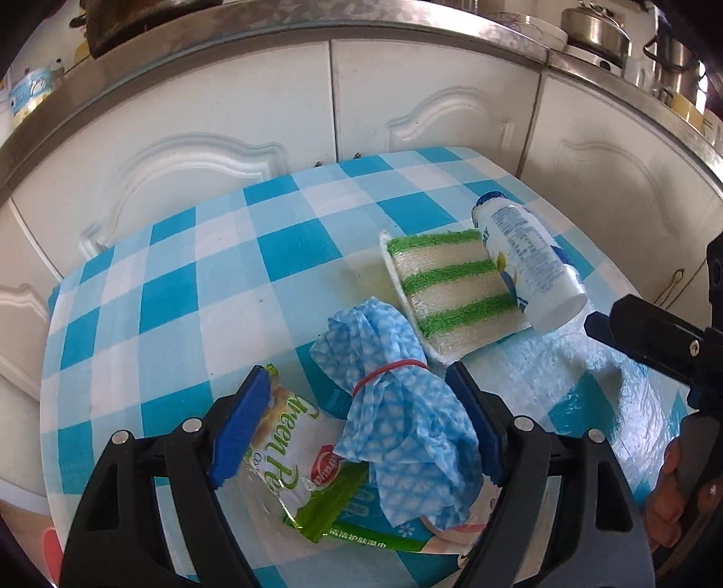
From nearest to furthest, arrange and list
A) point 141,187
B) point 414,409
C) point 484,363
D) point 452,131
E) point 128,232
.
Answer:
1. point 414,409
2. point 484,363
3. point 141,187
4. point 128,232
5. point 452,131

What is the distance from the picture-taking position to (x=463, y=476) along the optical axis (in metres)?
0.069

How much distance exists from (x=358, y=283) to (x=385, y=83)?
0.836ft

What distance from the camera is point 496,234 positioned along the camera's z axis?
149 millimetres

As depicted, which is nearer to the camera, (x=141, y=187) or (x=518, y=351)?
(x=518, y=351)

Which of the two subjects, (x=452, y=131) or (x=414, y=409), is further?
(x=452, y=131)

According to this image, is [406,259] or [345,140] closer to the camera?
[406,259]

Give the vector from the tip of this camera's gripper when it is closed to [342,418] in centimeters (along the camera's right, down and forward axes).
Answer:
(-0.7, 2.8, 0.2)

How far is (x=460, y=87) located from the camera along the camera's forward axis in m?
0.294

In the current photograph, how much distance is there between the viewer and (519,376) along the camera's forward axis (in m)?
0.144

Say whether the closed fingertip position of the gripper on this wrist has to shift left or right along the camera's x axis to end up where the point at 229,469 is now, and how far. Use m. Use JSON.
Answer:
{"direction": "left", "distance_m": 0.039}

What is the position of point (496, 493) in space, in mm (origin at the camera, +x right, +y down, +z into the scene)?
(71, 101, 101)

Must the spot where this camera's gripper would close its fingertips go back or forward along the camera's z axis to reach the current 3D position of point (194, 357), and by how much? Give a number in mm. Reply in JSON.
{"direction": "forward", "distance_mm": 21}

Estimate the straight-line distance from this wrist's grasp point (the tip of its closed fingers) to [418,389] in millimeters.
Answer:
47

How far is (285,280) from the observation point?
0.191 meters

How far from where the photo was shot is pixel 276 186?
0.894 feet

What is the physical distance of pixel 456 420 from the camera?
78 millimetres

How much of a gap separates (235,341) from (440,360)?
0.398ft

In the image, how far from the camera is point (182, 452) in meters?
0.055

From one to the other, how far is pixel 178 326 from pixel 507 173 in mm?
410

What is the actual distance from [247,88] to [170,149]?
99mm

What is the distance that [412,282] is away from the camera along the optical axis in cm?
15.7

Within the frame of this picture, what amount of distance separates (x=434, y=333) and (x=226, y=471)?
0.371ft

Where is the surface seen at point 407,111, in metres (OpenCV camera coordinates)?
(0.066, -0.239, 0.299)

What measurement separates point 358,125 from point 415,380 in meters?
0.308

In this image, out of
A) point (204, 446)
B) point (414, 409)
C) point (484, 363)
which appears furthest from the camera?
point (484, 363)

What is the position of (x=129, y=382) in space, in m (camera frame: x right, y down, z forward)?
(-0.156, 0.060, 0.135)
